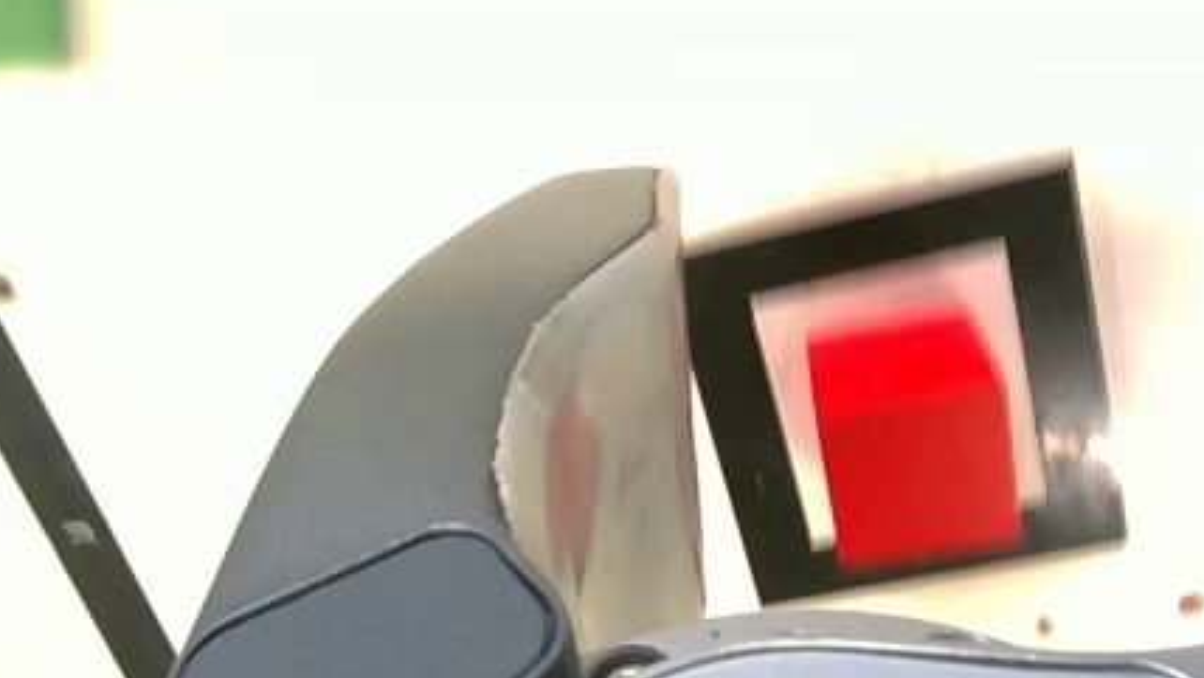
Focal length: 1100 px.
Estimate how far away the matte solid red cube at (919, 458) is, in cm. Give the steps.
Real span ≈ 5.6 cm
Opposite edges: (897, 318), (935, 557)
Span in the image = √((935 − 897)² + (557 − 318)²) = 242 px
Depth = focal length × real span ÷ span in the image = 1100 × 5.6 ÷ 242 = 25.5 cm
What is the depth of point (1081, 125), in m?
0.247
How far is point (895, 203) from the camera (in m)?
0.257
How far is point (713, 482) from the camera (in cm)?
28.6
